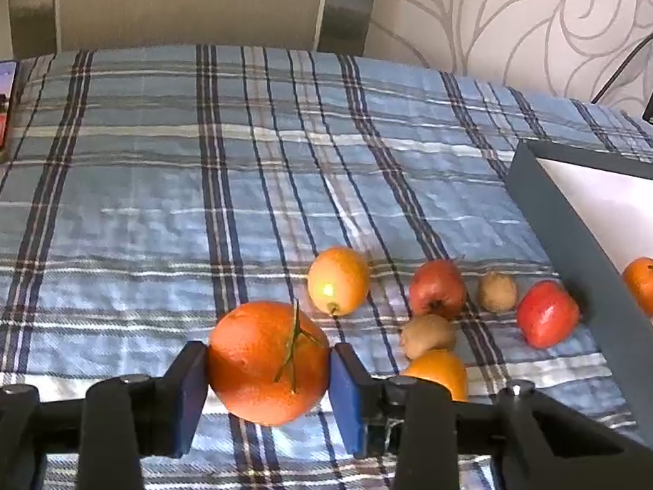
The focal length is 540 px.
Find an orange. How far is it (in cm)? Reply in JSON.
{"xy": [267, 372], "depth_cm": 13.7}
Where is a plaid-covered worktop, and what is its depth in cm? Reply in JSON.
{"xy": [128, 211], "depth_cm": 30.5}
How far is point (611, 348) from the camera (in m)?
0.247
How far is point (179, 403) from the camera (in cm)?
10.5
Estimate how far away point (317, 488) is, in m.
0.189
